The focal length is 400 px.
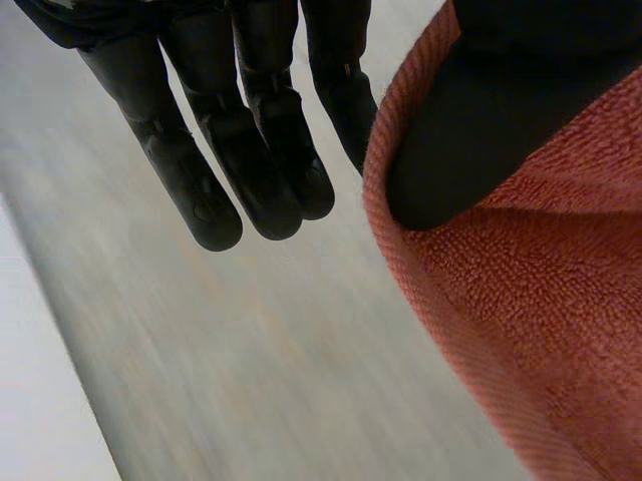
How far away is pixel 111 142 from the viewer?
0.679 m

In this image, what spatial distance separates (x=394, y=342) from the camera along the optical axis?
52.4 centimetres

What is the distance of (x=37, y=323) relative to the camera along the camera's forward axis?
1.883 ft

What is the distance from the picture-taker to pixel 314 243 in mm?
581

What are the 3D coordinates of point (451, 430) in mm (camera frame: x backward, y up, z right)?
(-484, -231, 161)

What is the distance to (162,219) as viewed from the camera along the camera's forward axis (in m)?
0.620

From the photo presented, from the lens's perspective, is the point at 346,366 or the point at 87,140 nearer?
the point at 346,366

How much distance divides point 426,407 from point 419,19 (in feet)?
2.085

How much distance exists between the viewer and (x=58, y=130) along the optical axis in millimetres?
700

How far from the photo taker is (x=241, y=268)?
0.581 meters

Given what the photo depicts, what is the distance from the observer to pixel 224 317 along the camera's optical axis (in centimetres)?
56.0

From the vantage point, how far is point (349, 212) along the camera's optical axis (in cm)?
58.9

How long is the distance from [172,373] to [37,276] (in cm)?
27.6

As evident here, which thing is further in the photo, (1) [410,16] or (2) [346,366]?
(1) [410,16]

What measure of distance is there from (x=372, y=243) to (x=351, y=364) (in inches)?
6.78

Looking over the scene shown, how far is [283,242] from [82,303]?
1.044ft

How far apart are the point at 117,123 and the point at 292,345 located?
1.637ft

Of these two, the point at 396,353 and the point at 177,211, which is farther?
the point at 177,211

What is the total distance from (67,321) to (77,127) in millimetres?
348

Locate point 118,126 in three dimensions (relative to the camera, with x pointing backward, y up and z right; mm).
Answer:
(-689, 207, -358)

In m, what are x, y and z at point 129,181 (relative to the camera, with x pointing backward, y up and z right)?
(-0.649, 0.103, -0.318)
